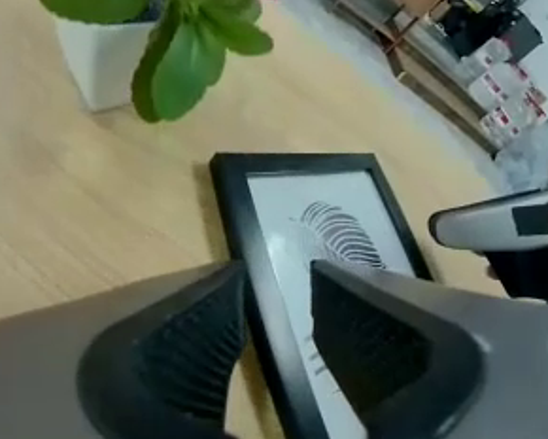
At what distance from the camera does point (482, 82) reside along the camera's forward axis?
2.107 m

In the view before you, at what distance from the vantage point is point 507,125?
212.1 centimetres

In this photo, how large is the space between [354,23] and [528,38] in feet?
7.148

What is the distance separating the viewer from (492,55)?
2.120 meters

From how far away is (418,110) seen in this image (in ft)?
5.641

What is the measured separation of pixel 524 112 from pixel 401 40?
144.2 cm

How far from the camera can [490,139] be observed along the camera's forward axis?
7.342ft

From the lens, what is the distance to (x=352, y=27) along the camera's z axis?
69.48 inches

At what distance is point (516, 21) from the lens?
190.0 cm

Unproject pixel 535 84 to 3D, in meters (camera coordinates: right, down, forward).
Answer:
(3.143, -1.358, 2.367)

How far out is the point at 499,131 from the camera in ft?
7.151

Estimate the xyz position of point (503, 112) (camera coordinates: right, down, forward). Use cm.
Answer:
(217.0, -85.6, 208.9)

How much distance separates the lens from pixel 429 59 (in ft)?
6.242

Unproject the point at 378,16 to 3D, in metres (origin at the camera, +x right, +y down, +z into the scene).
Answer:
(0.879, -1.610, 1.825)
